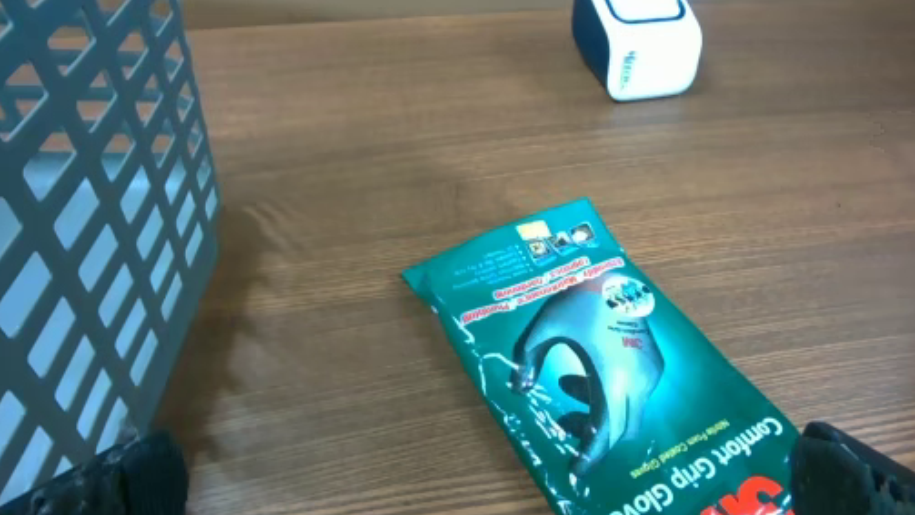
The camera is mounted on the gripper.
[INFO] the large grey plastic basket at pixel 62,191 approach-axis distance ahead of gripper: 11 centimeters.
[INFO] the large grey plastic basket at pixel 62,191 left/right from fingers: Left: 14 centimeters.
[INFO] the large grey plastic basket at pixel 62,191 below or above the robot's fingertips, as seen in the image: Above.
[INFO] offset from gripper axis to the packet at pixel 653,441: Right: 8 centimeters; down: 14 centimeters.
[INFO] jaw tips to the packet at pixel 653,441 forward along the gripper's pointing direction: 15 centimeters.
